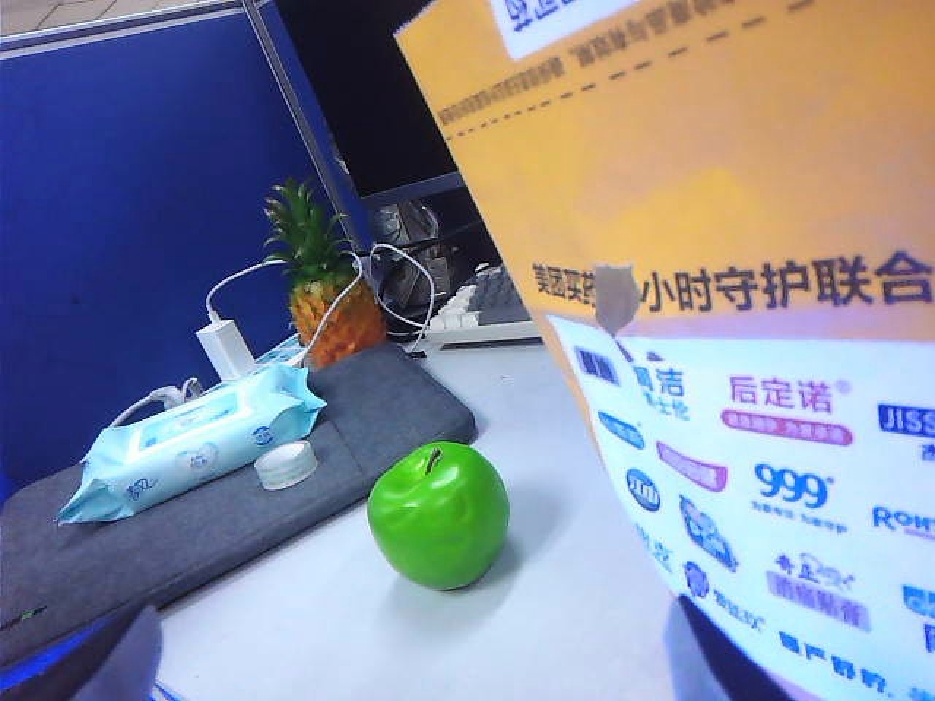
Question: Tell me how much farther the gripper must advance to line up with the green apple.
Answer: 200 mm

